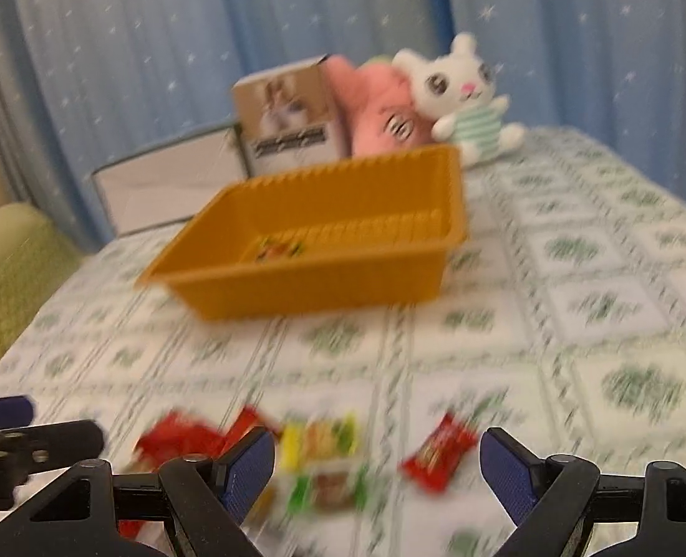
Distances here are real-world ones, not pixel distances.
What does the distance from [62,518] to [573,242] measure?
412 mm

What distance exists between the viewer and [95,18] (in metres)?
1.00

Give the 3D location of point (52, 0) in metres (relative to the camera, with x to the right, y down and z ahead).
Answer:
(-0.878, -0.855, 1.010)

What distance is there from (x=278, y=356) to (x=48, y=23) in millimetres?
1405

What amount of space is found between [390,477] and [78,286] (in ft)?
1.83

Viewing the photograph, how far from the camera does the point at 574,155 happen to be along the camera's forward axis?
574mm

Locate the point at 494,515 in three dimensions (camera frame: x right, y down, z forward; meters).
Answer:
(0.069, 0.108, 0.186)

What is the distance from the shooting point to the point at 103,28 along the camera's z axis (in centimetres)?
100.8

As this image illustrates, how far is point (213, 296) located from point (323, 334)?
102mm

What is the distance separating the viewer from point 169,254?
41.4 cm

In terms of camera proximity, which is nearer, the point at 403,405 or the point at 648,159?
the point at 403,405

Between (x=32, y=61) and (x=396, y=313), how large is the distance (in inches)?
58.83

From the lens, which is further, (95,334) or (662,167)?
(662,167)

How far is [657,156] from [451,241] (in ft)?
2.36

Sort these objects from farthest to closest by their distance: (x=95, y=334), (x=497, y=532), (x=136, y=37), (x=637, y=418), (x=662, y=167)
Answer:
(x=136, y=37), (x=662, y=167), (x=95, y=334), (x=637, y=418), (x=497, y=532)

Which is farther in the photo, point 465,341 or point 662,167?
point 662,167

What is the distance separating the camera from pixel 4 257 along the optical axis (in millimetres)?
1134

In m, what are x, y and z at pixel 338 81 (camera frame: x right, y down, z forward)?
(-0.010, -0.280, 0.620)

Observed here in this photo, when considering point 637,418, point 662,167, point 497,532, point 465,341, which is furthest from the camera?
point 662,167

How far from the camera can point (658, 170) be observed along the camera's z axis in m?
0.74

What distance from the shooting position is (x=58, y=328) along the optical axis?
49.8cm

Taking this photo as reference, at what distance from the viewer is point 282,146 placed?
0.66 m

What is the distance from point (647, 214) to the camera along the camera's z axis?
0.39 metres
